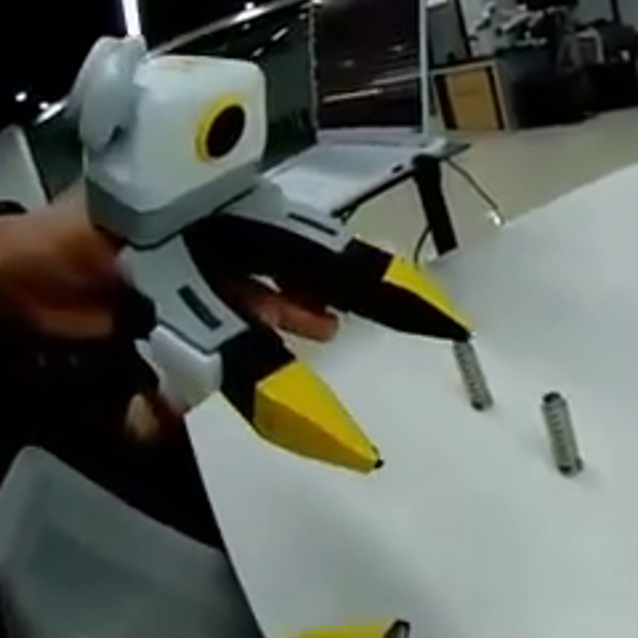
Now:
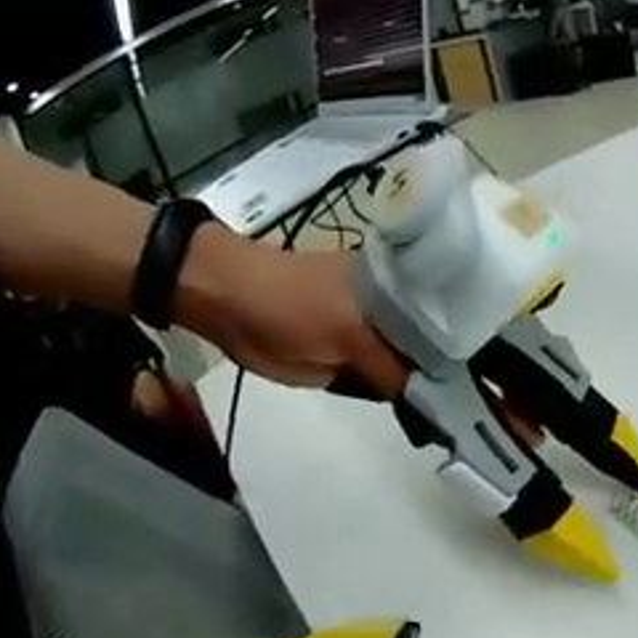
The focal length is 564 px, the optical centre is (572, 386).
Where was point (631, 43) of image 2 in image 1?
[637, 73]
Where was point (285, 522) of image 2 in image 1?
[265, 569]
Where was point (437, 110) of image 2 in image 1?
[434, 142]
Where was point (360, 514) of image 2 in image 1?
[340, 566]
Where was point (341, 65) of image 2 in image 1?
[339, 92]
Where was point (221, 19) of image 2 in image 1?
[231, 39]
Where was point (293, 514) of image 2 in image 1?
[274, 561]
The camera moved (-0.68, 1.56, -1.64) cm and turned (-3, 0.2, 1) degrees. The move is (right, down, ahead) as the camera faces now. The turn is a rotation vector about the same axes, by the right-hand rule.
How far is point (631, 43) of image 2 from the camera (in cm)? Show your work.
Match in image 1: (637, 73)
Lens distortion: too large to triangulate
Depth: about 447.5 cm
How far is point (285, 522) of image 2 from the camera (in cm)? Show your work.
Match in image 1: (265, 569)
Lens distortion: too large to triangulate
Depth: about 34.7 cm
